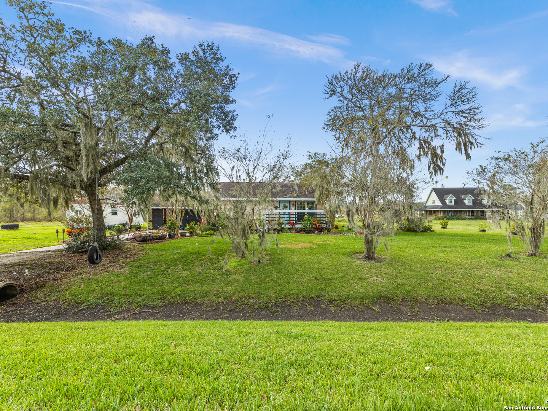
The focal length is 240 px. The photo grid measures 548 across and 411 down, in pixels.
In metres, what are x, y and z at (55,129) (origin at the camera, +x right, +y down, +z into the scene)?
(-7.11, -2.47, 8.12)

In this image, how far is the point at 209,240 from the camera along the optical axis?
13.9 metres

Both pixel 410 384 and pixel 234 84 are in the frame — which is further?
pixel 234 84

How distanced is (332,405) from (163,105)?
9.92m

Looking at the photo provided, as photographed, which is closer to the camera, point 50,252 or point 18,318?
point 18,318

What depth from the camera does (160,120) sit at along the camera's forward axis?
8.72 metres

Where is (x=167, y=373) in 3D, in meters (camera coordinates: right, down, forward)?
(-1.01, 1.60, 2.35)

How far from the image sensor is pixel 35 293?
7.24 m

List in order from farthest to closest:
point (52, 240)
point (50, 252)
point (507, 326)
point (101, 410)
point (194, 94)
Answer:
point (52, 240) > point (50, 252) > point (194, 94) > point (507, 326) > point (101, 410)

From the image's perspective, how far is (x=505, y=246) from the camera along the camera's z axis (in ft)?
39.8

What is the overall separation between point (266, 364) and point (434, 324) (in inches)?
168

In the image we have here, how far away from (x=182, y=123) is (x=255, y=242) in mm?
5755

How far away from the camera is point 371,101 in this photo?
48.6 ft

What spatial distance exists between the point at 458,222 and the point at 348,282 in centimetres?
3478

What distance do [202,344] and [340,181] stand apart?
26.3 ft

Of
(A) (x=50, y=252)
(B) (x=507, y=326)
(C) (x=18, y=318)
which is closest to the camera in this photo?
(B) (x=507, y=326)

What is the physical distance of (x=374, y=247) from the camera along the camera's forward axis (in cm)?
961

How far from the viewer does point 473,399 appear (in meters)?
1.80

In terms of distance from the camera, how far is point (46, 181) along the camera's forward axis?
347 inches

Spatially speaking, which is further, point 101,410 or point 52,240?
point 52,240

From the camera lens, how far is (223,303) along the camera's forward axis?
269 inches

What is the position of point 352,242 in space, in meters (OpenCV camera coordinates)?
(4.35, 2.07, 13.41)

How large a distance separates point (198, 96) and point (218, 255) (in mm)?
6200
